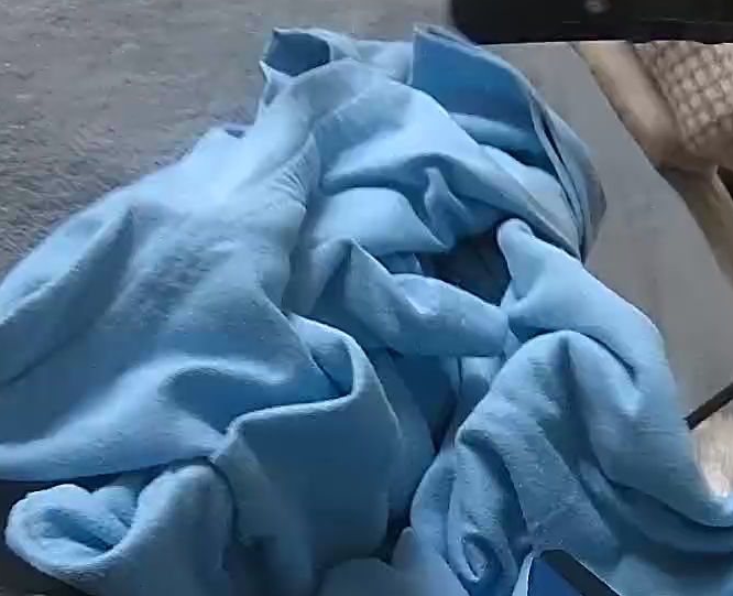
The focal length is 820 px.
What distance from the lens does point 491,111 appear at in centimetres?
24.6

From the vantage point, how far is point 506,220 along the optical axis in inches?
8.20

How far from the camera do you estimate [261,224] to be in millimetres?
171

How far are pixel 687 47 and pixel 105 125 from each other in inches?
18.22

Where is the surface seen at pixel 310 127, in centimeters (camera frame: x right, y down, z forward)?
(-1.4, -4.4, 20.9)

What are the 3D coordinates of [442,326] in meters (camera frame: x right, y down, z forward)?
(0.017, 0.006, 0.182)

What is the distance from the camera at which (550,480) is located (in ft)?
0.54

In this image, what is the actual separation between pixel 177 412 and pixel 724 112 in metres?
0.51

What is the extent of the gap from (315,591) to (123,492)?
4.3 centimetres

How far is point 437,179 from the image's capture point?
0.21m

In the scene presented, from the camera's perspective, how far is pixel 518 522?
16.3cm

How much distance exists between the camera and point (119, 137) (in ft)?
0.70

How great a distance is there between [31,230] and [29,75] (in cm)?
5.2

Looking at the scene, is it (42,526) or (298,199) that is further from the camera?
(298,199)

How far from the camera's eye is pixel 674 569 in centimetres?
16.7

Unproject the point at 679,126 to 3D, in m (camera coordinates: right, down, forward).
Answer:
(0.230, -0.130, 0.572)

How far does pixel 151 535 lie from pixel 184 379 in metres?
0.03

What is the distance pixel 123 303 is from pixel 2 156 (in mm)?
66

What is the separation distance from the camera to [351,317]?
0.18 m

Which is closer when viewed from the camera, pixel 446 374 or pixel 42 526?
pixel 42 526
